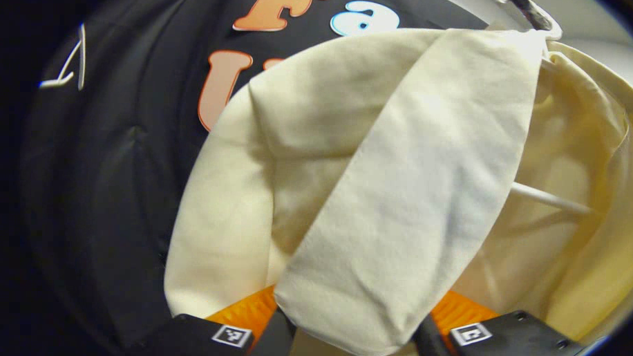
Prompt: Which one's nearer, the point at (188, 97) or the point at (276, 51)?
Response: The point at (276, 51).

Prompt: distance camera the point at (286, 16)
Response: Around 0.506 metres.

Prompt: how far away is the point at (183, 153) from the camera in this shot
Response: Around 0.683 metres.

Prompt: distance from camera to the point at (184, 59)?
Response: Around 0.563 metres.

